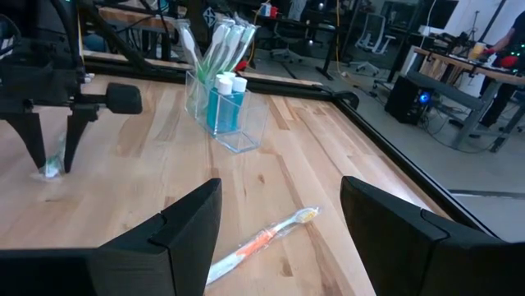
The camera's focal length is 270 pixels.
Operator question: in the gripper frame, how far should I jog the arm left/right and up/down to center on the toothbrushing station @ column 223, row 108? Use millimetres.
74 mm to the left and 43 mm down.
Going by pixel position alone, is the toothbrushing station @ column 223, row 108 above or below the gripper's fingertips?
Above.
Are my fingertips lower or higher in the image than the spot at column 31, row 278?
Higher.
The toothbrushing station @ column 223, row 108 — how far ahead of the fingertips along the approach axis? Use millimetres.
350 mm.
